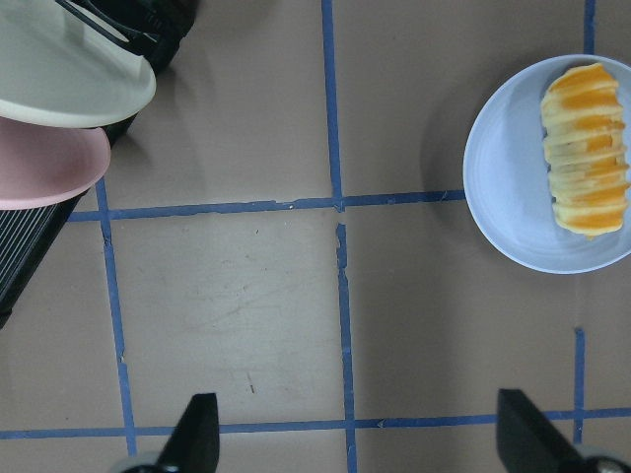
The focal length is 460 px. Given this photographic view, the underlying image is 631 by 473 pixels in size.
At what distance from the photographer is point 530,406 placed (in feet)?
0.430

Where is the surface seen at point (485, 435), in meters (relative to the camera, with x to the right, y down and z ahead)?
(0.180, 0.212, 0.491)

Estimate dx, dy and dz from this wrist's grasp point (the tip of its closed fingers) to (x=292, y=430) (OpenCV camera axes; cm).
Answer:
(-4.1, 15.1, 33.8)

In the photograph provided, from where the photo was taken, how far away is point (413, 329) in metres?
0.477

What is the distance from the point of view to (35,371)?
1.631 feet

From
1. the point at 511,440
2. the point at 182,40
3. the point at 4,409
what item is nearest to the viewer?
the point at 511,440

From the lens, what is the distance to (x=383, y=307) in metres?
0.474

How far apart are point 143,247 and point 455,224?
31.9 centimetres

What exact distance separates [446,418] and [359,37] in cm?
40.0

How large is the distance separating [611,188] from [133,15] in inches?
17.32

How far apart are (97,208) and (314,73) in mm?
258

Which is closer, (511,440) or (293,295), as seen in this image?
(511,440)

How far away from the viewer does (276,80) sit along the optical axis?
1.454ft

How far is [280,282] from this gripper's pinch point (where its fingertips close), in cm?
31.8

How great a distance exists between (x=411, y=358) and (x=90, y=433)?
14.30 inches

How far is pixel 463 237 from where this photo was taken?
0.461m

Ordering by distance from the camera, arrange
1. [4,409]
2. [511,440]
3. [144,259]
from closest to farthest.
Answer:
[511,440] < [144,259] < [4,409]

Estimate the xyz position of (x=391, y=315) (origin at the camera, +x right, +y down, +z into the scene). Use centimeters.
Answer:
(7.7, 8.1, 47.5)

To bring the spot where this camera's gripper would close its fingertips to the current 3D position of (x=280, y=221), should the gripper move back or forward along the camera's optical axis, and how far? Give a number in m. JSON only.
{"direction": "forward", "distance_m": 0.304}

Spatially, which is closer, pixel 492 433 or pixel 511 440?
pixel 511 440

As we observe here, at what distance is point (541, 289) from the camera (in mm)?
466

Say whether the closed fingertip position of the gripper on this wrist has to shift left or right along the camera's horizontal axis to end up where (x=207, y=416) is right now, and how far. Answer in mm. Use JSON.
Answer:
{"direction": "left", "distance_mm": 44}

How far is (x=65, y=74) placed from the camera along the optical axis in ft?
1.158

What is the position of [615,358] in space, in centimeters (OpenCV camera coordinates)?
(30.9, 12.5, 47.4)

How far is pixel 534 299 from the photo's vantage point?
468mm

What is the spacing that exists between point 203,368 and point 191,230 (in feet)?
0.490

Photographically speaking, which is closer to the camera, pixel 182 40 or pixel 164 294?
pixel 182 40
